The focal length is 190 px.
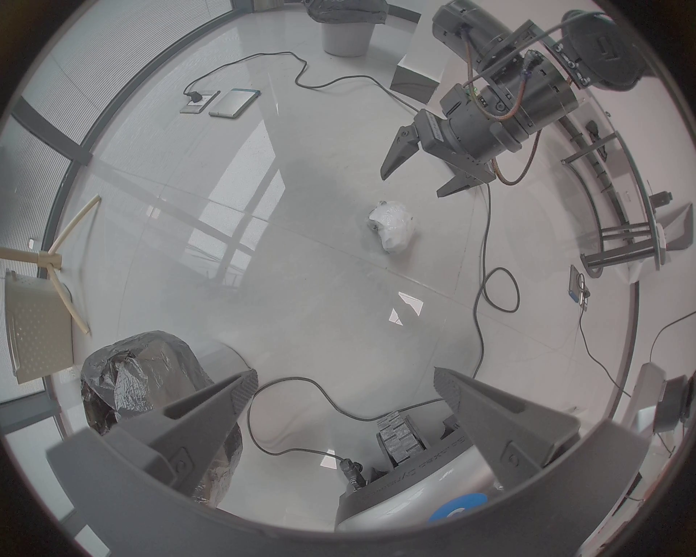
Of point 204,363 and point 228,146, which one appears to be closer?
point 204,363

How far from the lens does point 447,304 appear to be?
1.334 ft

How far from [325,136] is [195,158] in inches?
13.95

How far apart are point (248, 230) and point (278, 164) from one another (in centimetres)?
17.3

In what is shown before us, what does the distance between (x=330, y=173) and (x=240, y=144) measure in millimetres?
258

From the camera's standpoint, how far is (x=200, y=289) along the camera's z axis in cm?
34.7

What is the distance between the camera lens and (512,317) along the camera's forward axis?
428mm

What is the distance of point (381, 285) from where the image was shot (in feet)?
1.286

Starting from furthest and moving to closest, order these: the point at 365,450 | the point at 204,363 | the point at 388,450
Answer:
the point at 365,450
the point at 204,363
the point at 388,450

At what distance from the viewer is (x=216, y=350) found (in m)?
0.333

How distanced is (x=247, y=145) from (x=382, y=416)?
2.415ft

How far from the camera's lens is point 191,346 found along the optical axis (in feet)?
1.095

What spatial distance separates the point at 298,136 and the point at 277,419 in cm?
67.3

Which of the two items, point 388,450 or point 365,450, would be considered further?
point 365,450

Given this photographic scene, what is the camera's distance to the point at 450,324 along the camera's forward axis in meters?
0.404

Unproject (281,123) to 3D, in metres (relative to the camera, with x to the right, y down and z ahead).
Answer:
(-0.174, -0.410, 0.394)

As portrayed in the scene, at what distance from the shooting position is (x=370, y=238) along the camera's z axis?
1.301 ft

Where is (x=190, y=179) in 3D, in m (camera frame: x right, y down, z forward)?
(-0.401, -0.255, 0.358)

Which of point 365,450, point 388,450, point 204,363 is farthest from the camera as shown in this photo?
point 365,450

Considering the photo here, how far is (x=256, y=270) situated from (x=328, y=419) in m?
0.360

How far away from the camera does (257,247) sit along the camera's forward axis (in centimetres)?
36.9

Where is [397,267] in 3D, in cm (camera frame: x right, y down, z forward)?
(10.9, -2.5, 39.9)
